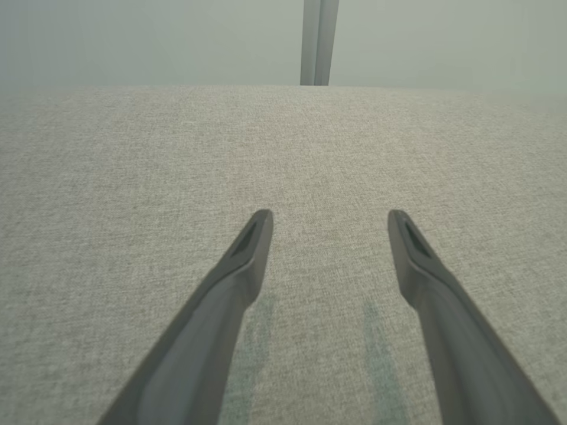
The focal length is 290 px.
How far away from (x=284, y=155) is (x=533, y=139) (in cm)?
24.9

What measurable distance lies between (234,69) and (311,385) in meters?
0.613

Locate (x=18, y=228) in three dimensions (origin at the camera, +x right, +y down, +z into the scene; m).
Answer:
(-0.138, 0.008, 0.163)

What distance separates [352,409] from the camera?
10.5cm

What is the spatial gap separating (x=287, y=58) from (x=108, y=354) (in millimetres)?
603

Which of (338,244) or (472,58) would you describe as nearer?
(338,244)

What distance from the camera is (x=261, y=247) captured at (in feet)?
0.295

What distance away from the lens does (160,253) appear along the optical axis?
0.152 metres

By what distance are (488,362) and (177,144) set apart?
8.64 inches

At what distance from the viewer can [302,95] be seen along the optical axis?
30.4 centimetres

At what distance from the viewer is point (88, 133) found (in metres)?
0.231

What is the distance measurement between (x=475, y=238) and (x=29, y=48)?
0.751 metres

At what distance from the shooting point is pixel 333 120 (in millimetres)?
255

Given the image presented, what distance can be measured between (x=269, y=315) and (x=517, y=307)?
0.122m

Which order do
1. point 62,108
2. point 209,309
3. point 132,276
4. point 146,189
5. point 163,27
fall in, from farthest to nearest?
1. point 163,27
2. point 62,108
3. point 146,189
4. point 132,276
5. point 209,309

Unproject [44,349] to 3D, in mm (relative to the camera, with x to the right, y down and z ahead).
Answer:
(-93, 53, 121)

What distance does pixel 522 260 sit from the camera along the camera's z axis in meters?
0.146

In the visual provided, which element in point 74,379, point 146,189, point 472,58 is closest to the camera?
point 74,379

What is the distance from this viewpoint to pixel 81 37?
21.03 inches

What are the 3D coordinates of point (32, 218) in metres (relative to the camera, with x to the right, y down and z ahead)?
(-0.134, 0.003, 0.168)

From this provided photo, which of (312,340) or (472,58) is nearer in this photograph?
(312,340)

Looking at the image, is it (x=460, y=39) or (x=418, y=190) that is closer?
(x=418, y=190)

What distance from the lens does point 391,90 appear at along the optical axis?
34.2cm
